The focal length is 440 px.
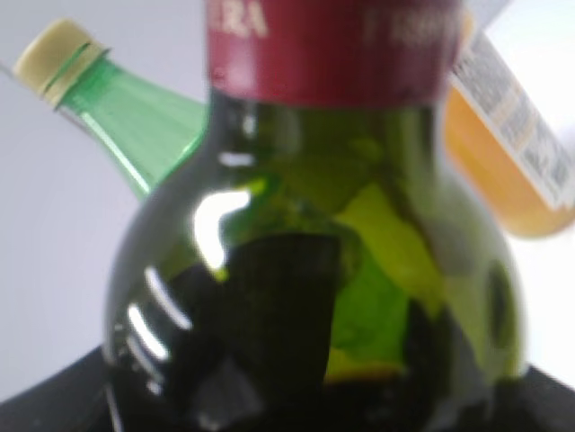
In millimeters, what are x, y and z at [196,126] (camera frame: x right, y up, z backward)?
(-37, 29, -172)

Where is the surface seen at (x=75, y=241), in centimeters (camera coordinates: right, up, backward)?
(-20.7, -3.8, -42.7)

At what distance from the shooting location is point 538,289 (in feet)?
0.664

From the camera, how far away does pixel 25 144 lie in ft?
1.292

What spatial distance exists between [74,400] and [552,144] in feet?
0.712

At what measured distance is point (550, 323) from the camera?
0.619 ft

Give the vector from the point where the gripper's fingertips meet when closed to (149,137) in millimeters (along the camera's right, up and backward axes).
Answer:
(-56, 57, -47)

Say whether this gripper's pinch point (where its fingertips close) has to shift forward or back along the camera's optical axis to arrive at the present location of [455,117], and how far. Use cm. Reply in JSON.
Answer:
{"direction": "forward", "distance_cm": 7.2}

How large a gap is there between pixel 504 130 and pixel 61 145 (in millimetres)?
364

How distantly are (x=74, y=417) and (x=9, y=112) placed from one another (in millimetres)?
399

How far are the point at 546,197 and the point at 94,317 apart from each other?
1.354ft

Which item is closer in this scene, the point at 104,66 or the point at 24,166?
the point at 104,66

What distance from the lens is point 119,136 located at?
6.52 inches

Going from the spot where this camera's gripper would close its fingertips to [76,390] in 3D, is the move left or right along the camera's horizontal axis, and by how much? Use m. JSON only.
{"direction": "left", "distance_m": 0.037}

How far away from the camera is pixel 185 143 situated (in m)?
0.170

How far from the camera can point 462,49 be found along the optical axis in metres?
0.177

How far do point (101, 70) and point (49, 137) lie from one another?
0.276 meters

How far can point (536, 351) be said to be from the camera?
185 millimetres

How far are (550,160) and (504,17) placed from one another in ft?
0.781

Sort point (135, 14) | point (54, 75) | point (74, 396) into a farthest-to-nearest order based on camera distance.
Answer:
point (135, 14), point (54, 75), point (74, 396)

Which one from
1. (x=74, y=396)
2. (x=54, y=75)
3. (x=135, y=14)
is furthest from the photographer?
(x=135, y=14)

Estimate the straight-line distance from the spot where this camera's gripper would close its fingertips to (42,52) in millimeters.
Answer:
126

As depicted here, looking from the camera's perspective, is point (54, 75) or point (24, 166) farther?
point (24, 166)

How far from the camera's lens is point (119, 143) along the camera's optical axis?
0.167 metres

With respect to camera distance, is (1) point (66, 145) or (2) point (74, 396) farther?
(1) point (66, 145)

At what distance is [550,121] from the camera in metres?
0.264

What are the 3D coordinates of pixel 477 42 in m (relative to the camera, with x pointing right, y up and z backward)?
(0.075, 0.064, -0.180)
